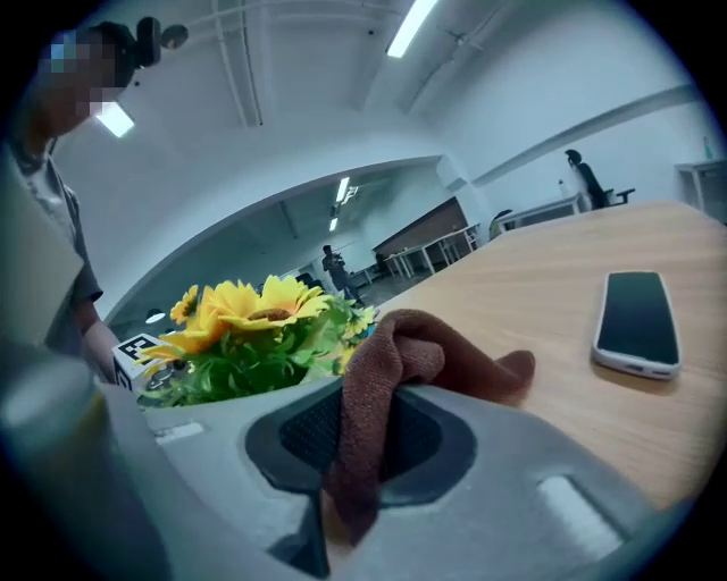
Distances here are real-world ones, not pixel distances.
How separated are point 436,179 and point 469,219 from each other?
44.12 inches

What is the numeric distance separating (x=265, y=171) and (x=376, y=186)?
3.418 m

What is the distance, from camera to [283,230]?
4.918 meters

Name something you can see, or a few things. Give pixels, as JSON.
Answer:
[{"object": "cloth", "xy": [398, 342]}]

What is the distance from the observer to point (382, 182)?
4237 mm

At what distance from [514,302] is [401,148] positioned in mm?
3056

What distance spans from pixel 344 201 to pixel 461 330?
5.148 metres

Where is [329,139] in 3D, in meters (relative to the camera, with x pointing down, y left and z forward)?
(-2.167, 0.504, 1.933)

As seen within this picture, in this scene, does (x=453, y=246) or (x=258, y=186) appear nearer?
(x=258, y=186)

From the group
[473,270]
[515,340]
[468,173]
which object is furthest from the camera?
[468,173]

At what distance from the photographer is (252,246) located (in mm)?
4688

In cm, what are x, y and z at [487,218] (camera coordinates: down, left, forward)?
(-129.7, -217.4, 253.3)

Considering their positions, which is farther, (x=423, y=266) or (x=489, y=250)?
(x=423, y=266)

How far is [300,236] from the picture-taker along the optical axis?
511.5 centimetres

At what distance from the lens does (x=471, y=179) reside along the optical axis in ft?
7.862

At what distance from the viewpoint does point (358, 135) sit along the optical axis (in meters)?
2.030

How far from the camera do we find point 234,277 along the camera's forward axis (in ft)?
14.889

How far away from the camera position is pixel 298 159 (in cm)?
186.2
